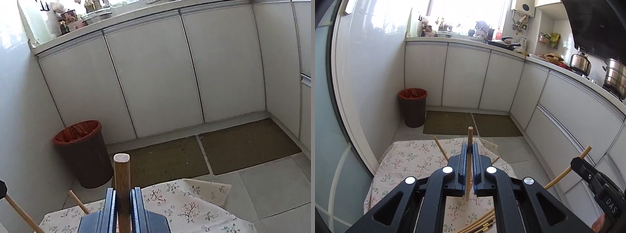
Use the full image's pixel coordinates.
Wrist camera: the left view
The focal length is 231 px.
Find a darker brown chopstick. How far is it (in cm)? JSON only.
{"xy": [121, 188], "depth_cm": 12.3}
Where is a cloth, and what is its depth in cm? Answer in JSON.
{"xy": [203, 218], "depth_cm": 50.9}
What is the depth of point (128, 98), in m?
1.241
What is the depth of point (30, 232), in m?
0.837
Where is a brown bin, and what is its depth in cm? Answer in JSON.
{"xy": [83, 150], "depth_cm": 109.3}
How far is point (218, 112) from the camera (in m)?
1.232
